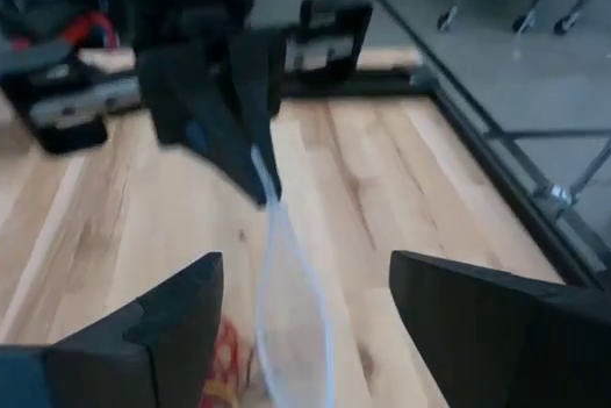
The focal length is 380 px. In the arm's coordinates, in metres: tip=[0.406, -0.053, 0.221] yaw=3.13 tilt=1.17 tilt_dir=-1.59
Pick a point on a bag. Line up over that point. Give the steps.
Bag: pixel (287, 293)
Spot straight below the gripper: below the picture
Error right in the picture ≈ 0.008 m
Error up in the picture ≈ 0.133 m
Picture right, in the arm's axes = (cos(yaw), sin(yaw)) = (cos(3.13), sin(3.13)) = (-1.000, 0.012)
Picture up, in the arm's axes = (-sin(yaw), cos(yaw)) = (-0.012, -1.000)
Move = error right * picture right + error up * picture up = 0.008 * (-1.000, 0.012) + 0.133 * (-0.012, -1.000) = (-0.010, -0.133) m
New position = tip + move = (0.406, -0.053) + (-0.010, -0.133) = (0.396, -0.186) m
Length of the move = sqrt((-0.010)^2 + (-0.133)^2) = 0.133 m
Lined up to begin with (within 0.02 m)? 0.133 >= 0.02, so no
